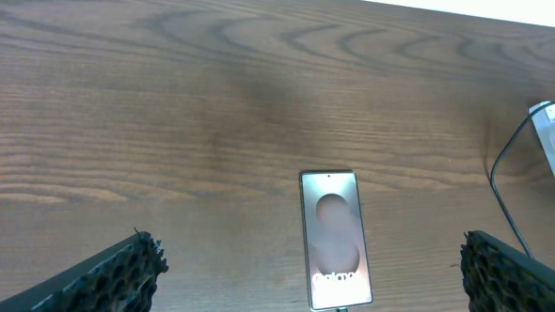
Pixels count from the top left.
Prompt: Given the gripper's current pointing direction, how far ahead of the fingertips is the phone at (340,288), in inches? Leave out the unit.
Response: 6.9

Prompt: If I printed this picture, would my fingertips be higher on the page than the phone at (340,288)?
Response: yes

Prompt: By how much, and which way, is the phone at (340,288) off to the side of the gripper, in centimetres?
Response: right by 4.3

